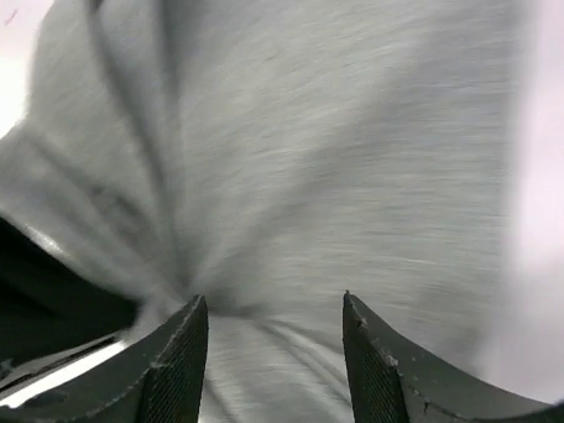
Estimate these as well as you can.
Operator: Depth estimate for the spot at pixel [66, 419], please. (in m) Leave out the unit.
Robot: 0.060
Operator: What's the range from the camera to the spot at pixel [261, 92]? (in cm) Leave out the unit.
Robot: 21.7
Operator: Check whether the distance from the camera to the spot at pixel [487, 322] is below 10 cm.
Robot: no
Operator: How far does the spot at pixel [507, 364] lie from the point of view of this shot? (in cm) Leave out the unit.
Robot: 20.1
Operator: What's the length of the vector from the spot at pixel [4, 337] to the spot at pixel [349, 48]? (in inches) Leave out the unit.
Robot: 6.9
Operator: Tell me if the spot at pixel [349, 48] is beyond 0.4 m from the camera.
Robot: no
